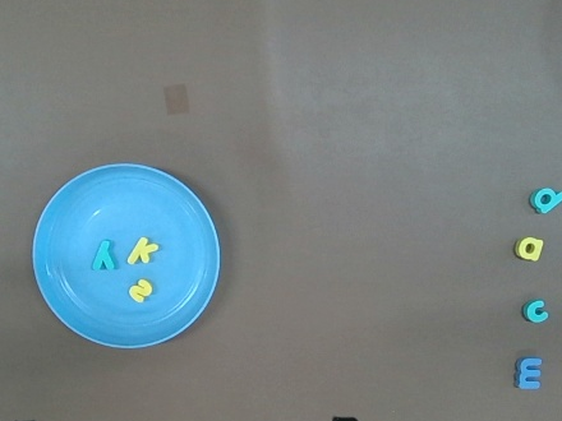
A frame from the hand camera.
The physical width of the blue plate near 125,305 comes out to 19.5 cm.
